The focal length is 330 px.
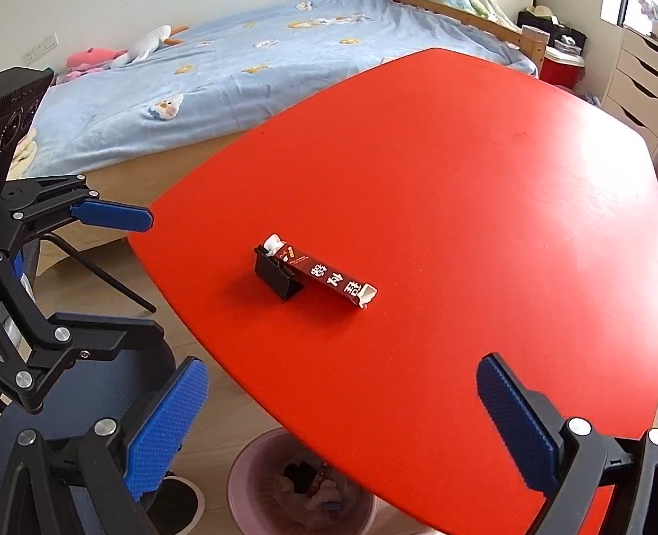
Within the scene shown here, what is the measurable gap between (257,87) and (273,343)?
0.601 metres

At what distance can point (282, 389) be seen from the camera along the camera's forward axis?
0.198 metres

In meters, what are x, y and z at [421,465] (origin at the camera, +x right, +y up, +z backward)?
(0.054, -0.117, -0.161)

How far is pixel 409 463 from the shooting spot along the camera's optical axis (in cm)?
16.3

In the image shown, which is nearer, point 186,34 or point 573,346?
point 573,346

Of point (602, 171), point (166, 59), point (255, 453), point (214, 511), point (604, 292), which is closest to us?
point (604, 292)

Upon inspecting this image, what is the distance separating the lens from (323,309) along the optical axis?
0.230 metres

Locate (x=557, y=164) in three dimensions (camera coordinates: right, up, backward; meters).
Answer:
(0.281, 0.128, -0.317)

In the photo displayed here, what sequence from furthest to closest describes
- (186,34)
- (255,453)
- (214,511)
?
(186,34), (214,511), (255,453)

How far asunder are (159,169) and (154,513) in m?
0.743

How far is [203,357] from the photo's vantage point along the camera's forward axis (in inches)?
28.04

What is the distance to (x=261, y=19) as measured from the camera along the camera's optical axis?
118.7cm

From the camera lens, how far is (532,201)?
11.04 inches

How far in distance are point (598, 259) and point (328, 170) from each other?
28.8 centimetres

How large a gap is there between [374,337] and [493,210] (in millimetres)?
171

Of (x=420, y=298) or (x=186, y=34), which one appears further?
(x=186, y=34)

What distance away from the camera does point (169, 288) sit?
25.1 centimetres

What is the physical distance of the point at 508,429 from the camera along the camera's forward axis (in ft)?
0.264

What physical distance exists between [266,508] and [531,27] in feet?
4.285

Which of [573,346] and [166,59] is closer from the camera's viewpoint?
[573,346]

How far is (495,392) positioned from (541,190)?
0.954 feet

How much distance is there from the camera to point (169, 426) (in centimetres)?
8.1

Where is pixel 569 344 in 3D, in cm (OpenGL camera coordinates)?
(18.0, -5.8, -19.1)
